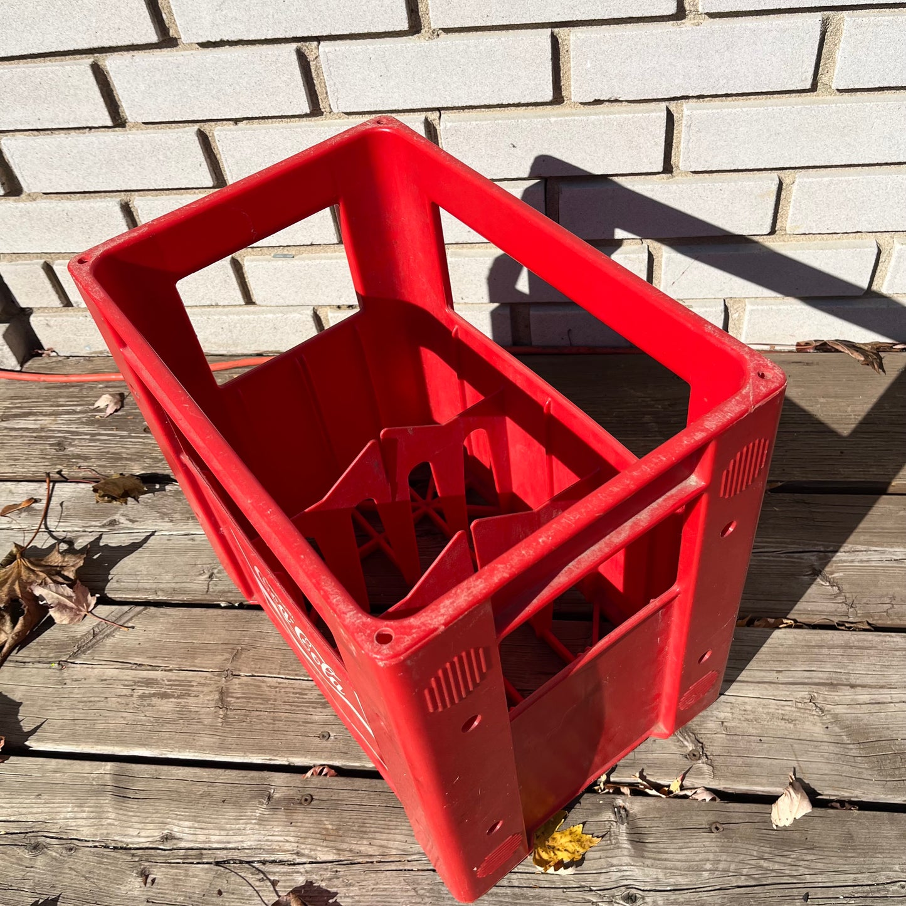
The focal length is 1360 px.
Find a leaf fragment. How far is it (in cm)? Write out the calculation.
Location: (560, 844)
Edge pixels: (532, 857), (602, 837)
Apparent size = √((602 − 532)² + (857 − 837)²) = 73 px
Real size ≈ 5.2 cm
Depth = focal length × real size ÷ apparent size = 1360 × 5.2 ÷ 73 = 96.9 cm
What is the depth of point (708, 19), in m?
1.048
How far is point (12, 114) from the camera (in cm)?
116.8
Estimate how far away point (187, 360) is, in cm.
102.2
